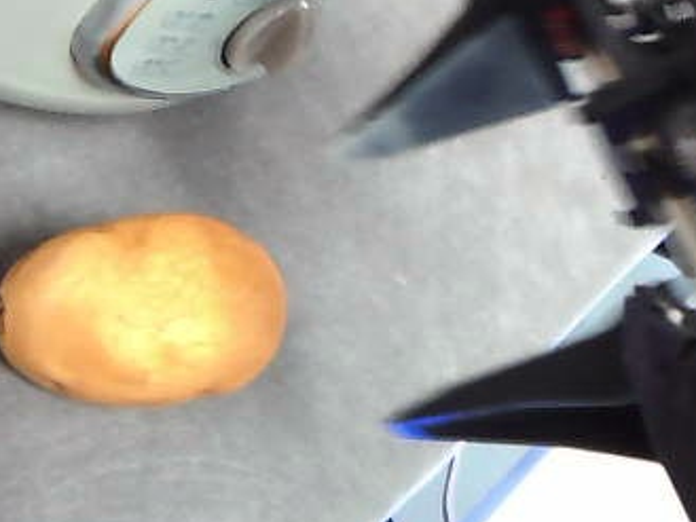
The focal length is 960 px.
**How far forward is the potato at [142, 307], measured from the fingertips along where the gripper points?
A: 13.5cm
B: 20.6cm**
A

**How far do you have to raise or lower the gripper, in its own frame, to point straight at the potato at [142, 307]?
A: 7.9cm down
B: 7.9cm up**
A

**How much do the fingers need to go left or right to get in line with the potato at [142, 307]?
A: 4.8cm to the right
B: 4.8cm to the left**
B

